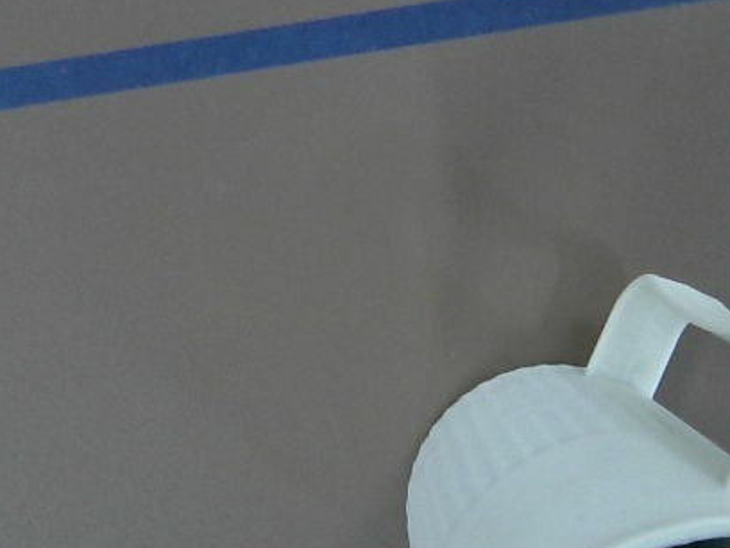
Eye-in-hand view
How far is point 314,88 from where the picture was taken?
Roughly 20.8 cm.
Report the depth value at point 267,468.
Roughly 22.5 cm.
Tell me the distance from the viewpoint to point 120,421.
Roughly 22.0 cm.
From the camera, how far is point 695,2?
Roughly 20.9 cm.
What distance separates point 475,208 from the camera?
Roughly 21.5 cm.
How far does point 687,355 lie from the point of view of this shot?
Roughly 22.5 cm.
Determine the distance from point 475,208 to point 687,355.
Roughly 7.0 cm.
